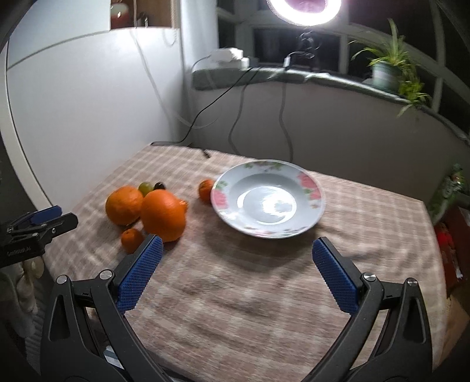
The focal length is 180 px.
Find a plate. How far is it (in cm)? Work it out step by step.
Pixel: (318, 202)
Opposite edges: (210, 199), (324, 199)
Span in pixels = 324 - 210 = 114 px
Physical span ≈ 17.8 cm
Depth = focal length · physical span / span in pixels = 180 · 17.8 / 114 = 28.1 cm
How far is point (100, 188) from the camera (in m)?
0.354
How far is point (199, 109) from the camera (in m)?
0.681
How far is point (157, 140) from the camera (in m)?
0.595
